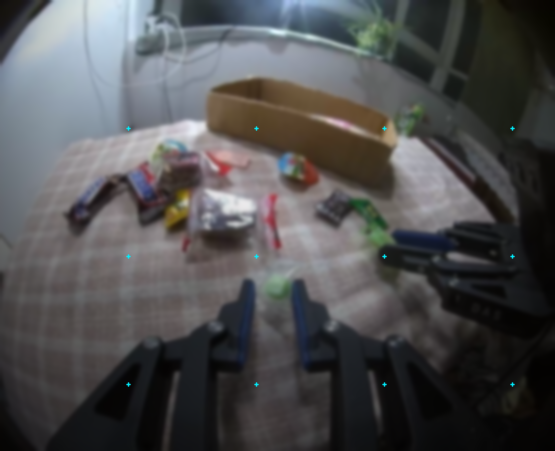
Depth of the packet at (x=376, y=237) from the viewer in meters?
0.162

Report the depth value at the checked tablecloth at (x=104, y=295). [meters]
0.115

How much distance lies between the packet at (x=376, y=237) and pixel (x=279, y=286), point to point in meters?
0.098

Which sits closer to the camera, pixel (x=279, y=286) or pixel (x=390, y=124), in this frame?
pixel (x=279, y=286)

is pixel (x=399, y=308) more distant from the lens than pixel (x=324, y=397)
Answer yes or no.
Yes

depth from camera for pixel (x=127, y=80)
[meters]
0.434

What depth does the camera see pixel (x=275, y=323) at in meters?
0.127

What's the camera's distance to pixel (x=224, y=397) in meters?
0.092

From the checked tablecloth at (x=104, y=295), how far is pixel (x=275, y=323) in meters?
0.127

